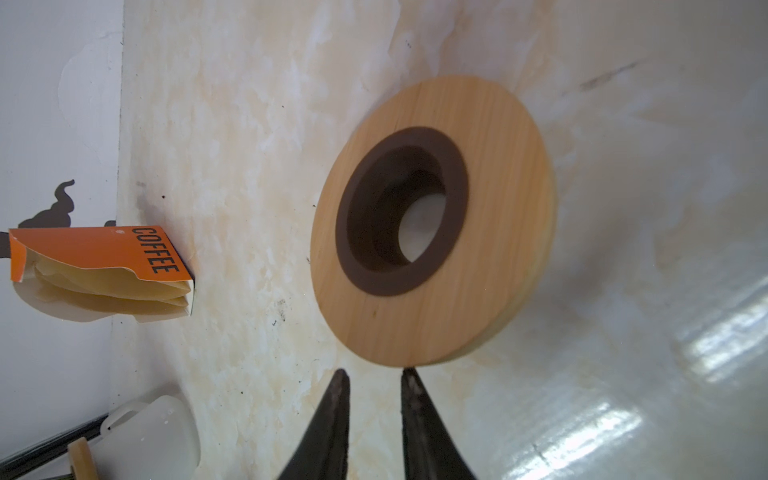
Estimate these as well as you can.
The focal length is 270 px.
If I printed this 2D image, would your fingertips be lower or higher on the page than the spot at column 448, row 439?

higher

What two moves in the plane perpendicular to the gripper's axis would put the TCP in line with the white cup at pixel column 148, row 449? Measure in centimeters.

left 24.8 / down 25.4

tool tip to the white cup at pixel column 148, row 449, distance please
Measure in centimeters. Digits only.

37.0

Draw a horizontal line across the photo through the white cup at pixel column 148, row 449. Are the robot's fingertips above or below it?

above

